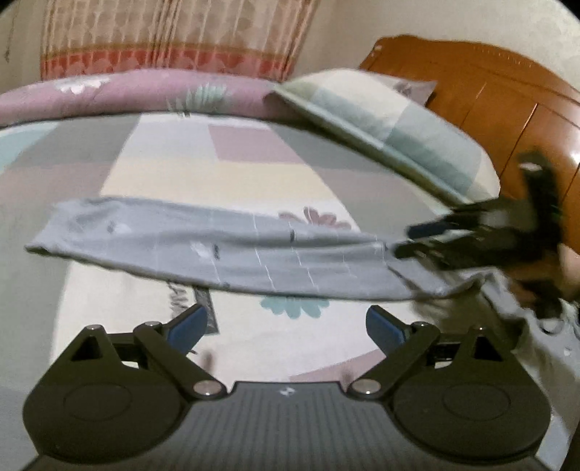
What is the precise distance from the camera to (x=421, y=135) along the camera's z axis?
0.566 m

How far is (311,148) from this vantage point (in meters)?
0.595

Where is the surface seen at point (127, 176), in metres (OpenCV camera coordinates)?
(-0.223, -0.095, 0.322)

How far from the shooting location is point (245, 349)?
185 millimetres

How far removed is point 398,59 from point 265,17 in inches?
47.92

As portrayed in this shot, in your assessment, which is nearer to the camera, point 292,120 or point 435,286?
point 435,286

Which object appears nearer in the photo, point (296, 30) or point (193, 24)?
point (193, 24)

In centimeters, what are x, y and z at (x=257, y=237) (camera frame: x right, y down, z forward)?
(-3.1, -0.7, 28.1)

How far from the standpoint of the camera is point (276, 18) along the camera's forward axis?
1634 millimetres

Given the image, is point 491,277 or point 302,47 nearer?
point 491,277

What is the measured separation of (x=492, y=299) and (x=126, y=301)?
428 mm

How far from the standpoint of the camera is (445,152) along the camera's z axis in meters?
0.542

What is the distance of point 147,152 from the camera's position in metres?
0.393

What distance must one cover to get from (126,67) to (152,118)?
1671 millimetres

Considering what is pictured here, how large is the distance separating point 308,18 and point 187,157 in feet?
7.323

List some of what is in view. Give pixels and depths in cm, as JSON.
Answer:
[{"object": "patchwork bedsheet", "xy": [254, 174], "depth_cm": 41.4}, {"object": "grey garment", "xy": [225, 246], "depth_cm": 26.7}]

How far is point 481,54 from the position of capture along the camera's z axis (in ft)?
2.422

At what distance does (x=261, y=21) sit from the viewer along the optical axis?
1621mm
